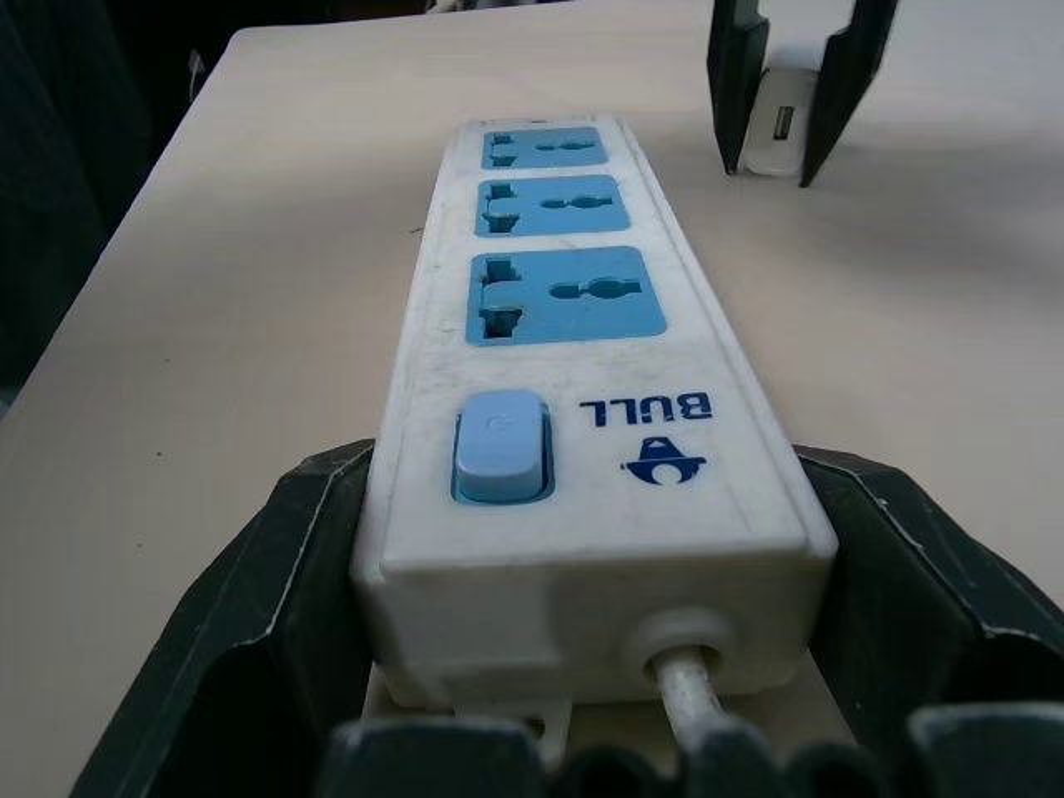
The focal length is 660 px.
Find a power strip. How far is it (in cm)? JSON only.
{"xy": [592, 506], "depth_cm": 7.4}
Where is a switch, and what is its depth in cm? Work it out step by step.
Location: (501, 448)
Opposite edges: (456, 446), (544, 446)
Size in the image = 544 - 456 = 88 px
Actual size ≈ 1.0 cm
Depth = focal length × actual size / size in the image = 660 × 1.0 / 88 = 7.5 cm
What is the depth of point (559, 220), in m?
0.136
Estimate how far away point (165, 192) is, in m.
0.246
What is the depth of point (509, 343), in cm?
10.1
